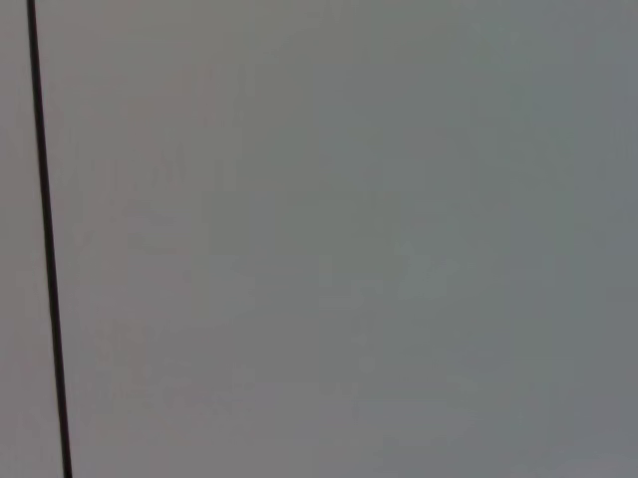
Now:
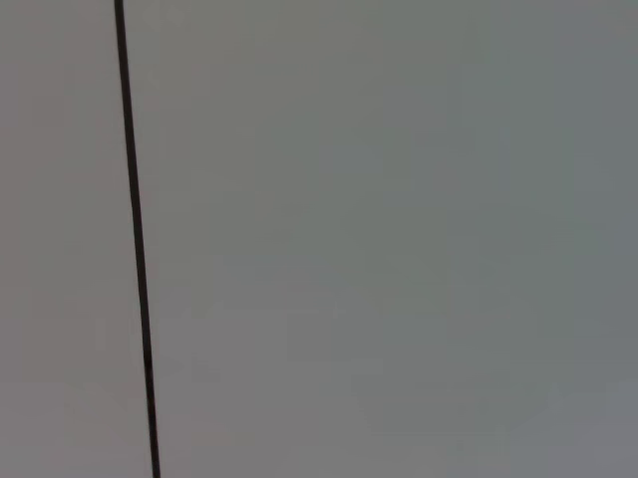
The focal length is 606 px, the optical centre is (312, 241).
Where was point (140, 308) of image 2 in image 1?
[58, 422]
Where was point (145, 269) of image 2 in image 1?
[63, 381]
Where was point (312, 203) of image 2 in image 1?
[237, 306]
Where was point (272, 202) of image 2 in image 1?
[196, 307]
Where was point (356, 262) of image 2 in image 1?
[283, 363]
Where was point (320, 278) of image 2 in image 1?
[247, 381]
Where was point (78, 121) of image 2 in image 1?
out of view
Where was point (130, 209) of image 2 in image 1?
[48, 320]
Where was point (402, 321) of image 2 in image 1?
[332, 421]
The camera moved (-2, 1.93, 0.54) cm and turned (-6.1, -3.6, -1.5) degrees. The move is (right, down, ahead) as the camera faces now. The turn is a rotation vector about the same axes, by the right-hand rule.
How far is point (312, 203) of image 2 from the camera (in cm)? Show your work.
Same point in image 1: (237, 306)
Lens distortion: small
Without the rotation = (237, 306) rotated by (6.1, 3.6, 1.5) degrees = (275, 240)
Parallax in x = 275 - 312 = -37 px
Pixels from centre = 275 - 312 = -37 px
Depth = (focal length * move right - pixels from centre * move ahead) / parallax = (606 * (-2) - (-37) * 0.54) / (-37) = (-1212 - (-19.98)) / (-37) = -1192.02 / (-37) = 32.2 cm
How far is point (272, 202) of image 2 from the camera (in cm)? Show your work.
Same point in image 1: (196, 307)
Lens distortion: small
Without the rotation = (196, 307) rotated by (6.1, 3.6, 1.5) degrees = (235, 239)
Parallax in x = 235 - 272 = -37 px
Pixels from centre = 235 - 312 = -77 px
Depth = (focal length * move right - pixels from centre * move ahead) / parallax = (606 * (-2) - (-77) * 0.54) / (-37) = (-1212 - (-41.58)) / (-37) = -1170.42 / (-37) = 31.6 cm
